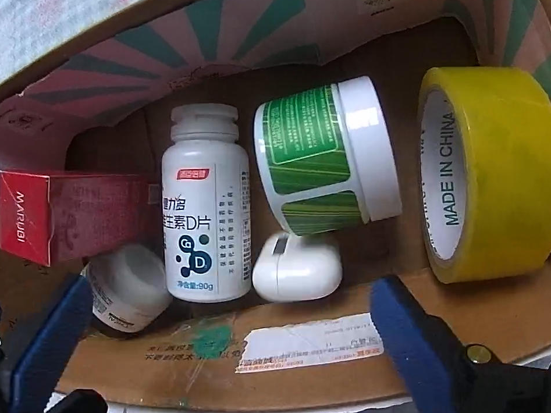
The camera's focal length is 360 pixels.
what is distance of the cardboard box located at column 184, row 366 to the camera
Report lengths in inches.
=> The cardboard box located at column 184, row 366 sits about 6.3 inches away.
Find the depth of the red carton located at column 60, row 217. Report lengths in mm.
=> The depth is 152 millimeters.
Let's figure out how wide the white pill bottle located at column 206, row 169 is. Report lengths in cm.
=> roughly 4.6 centimeters
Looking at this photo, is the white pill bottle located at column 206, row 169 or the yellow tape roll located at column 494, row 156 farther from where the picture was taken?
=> Farther: the white pill bottle
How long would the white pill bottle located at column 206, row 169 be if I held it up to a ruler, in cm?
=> I'd put the white pill bottle located at column 206, row 169 at 10.6 centimeters.
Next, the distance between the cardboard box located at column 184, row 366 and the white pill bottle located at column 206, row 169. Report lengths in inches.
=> Just about 4.0 inches.
